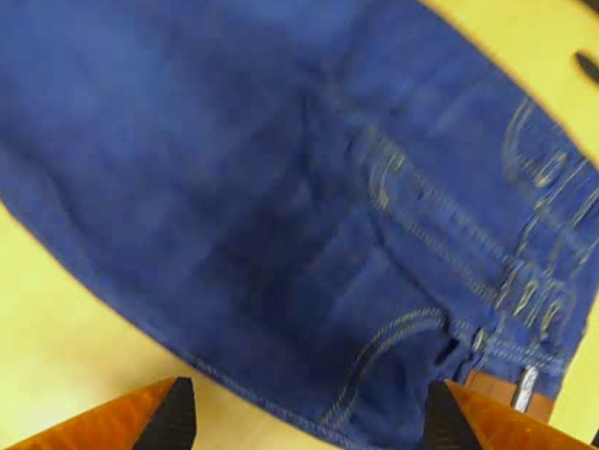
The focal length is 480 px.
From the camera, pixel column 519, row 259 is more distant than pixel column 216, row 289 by 4.3 cm.
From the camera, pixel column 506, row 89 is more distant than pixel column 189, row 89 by 5.8 cm.
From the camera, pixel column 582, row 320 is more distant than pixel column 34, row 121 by 4.0 cm.
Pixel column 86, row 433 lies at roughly 10.1 cm from the camera.
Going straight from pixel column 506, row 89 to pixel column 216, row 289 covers 25.6 cm.
